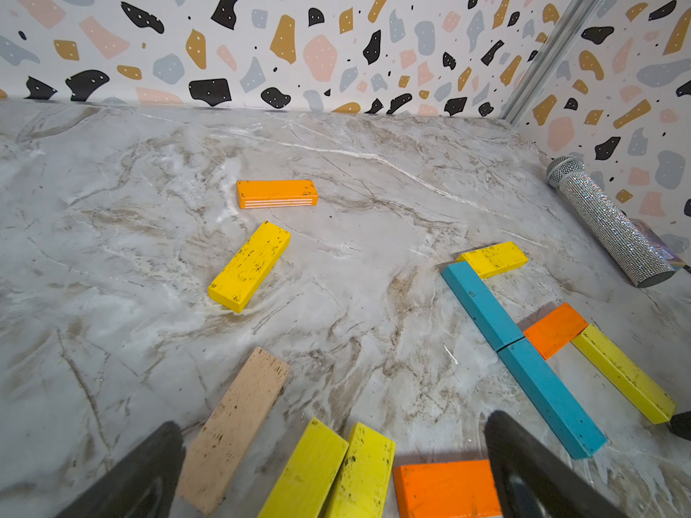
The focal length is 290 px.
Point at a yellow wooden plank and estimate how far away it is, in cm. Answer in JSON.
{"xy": [234, 285], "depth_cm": 23.6}
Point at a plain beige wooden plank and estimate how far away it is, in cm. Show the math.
Position in the image: (217, 450)
Opposite edges: (209, 418), (252, 441)
Apparent size = sqrt((252 - 209)^2 + (441 - 418)^2) = 49 px
True size: about 3.0 cm
Distance from the camera = focal length * true size / apparent size = 290 * 3.0 / 49 = 17.8 cm
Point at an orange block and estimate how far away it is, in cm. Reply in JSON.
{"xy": [551, 333], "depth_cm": 28.5}
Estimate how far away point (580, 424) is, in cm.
23.4
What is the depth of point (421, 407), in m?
0.23
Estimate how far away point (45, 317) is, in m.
0.20
